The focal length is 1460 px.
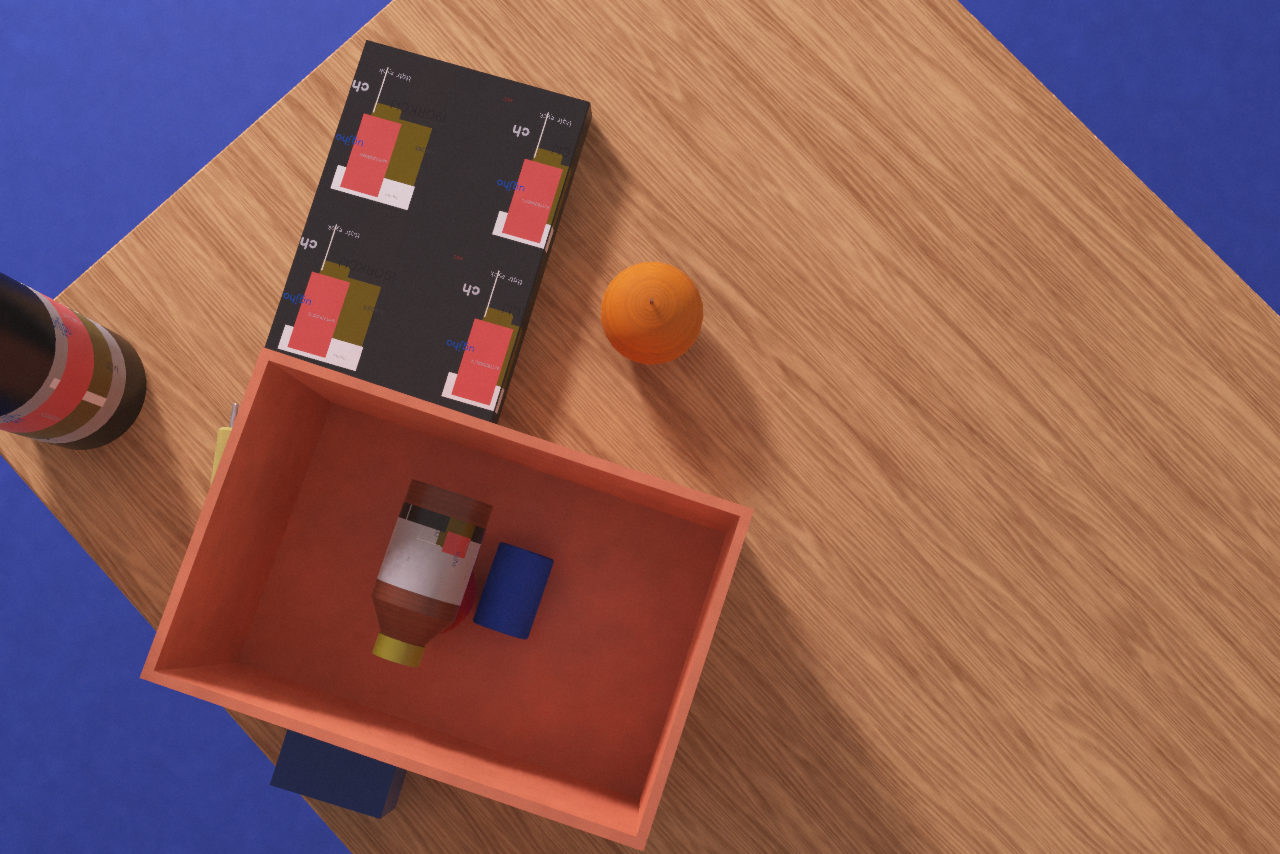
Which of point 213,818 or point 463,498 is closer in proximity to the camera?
point 463,498

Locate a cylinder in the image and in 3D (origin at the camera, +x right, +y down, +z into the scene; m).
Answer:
(513, 591), at (-0.083, 0.108, 0.958)

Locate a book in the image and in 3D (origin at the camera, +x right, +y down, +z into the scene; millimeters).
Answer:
(431,229), at (-143, -135, 1003)

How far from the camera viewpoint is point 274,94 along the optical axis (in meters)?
1.881

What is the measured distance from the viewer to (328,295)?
3.273ft

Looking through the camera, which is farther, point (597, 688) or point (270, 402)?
point (597, 688)

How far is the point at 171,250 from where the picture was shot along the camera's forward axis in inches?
40.69

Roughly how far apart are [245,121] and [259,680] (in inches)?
44.21

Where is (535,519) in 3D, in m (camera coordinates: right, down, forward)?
(-0.072, 0.063, 1.003)

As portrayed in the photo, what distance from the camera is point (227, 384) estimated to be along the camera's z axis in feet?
3.348

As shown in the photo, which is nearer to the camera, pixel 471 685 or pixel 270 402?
pixel 270 402

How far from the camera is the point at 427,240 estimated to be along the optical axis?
1.002 m

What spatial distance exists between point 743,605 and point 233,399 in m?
0.381

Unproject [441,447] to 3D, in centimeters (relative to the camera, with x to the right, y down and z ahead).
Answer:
(-13.7, 1.4, 101.0)

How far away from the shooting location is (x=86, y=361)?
0.914 metres

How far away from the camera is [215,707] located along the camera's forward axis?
1.781 m

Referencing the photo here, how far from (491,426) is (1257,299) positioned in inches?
21.75

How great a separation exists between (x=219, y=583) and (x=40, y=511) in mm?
1040

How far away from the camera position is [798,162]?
1.036 meters
